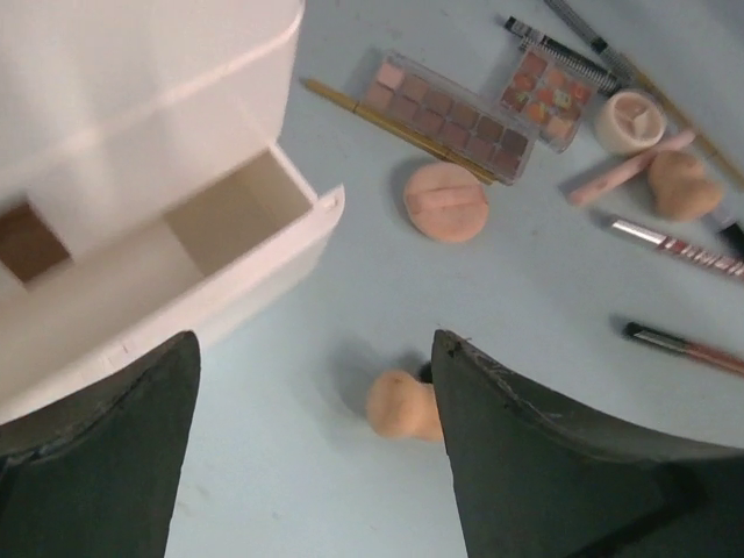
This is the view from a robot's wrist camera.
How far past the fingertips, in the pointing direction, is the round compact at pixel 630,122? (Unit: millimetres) 260 mm
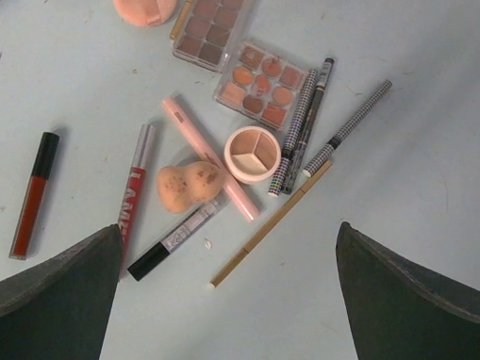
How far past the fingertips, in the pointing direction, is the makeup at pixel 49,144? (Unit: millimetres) 156 mm
